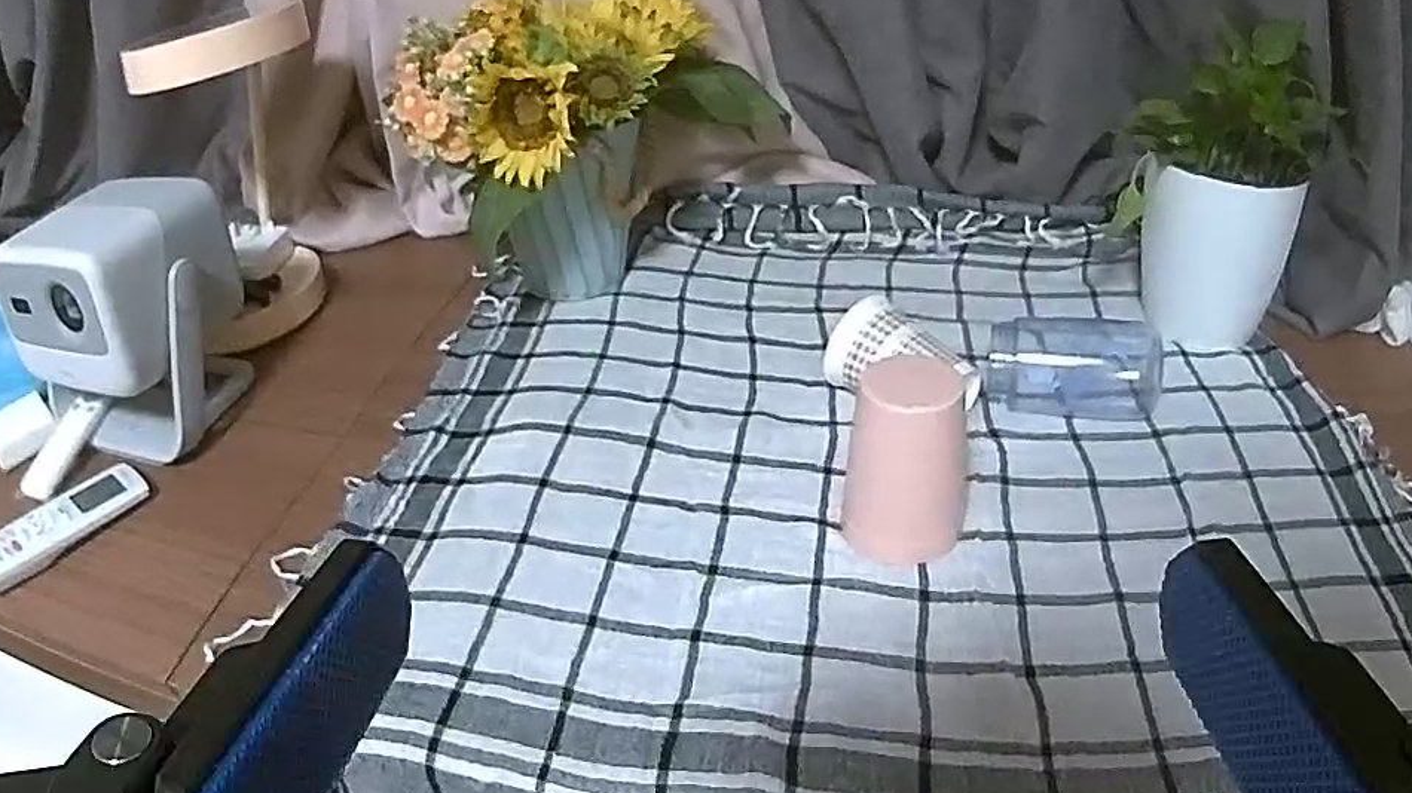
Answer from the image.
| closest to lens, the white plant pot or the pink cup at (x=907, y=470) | pink cup |
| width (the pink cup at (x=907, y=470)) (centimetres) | 7 |
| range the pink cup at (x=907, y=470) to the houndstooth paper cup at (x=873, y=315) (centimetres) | 17 |
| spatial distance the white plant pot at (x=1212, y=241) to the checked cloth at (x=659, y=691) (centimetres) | 52 |
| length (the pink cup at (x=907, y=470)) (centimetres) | 12 |
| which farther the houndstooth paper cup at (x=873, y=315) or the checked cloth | houndstooth paper cup |
